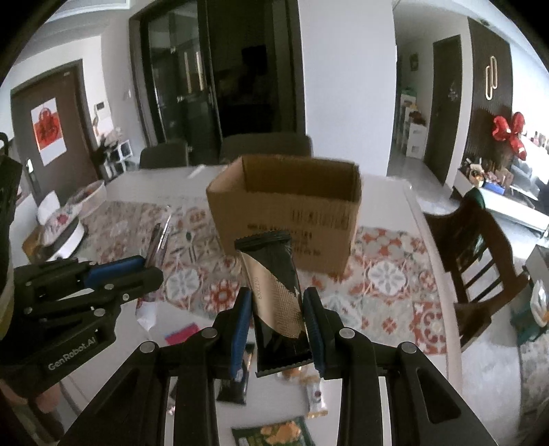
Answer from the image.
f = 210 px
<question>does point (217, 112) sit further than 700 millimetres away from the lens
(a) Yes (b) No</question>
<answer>(a)</answer>
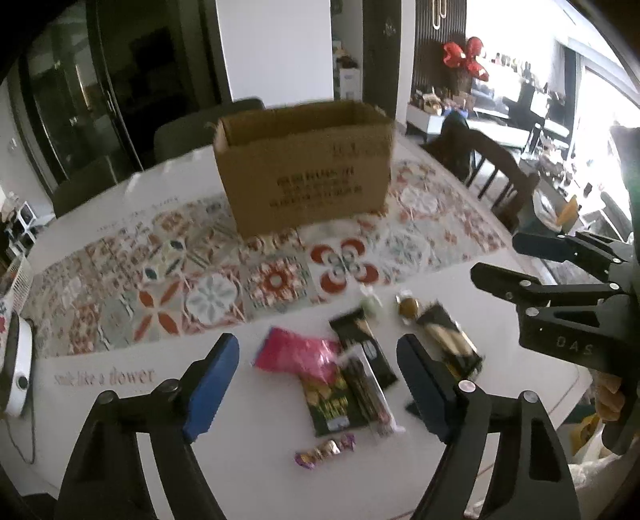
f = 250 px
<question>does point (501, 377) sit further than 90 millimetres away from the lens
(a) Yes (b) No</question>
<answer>(a)</answer>
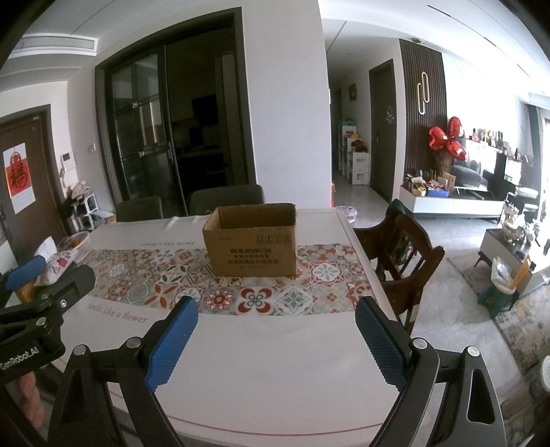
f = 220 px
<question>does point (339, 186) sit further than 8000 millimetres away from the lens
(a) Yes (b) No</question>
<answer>(b)</answer>
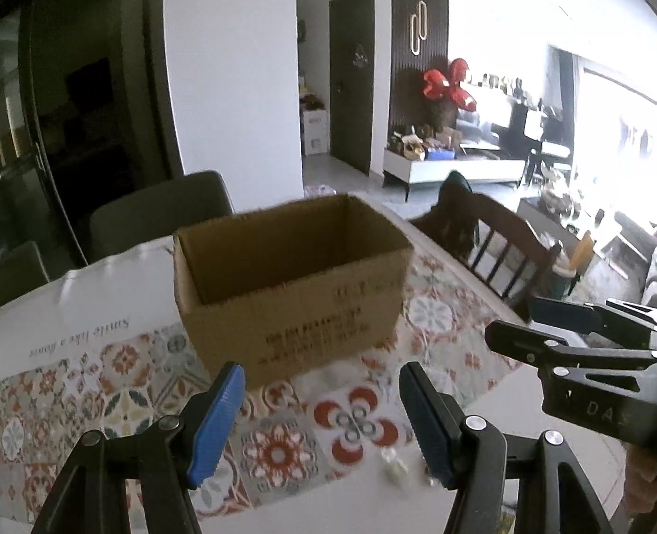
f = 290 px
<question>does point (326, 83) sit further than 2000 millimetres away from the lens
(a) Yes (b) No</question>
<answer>(a)</answer>
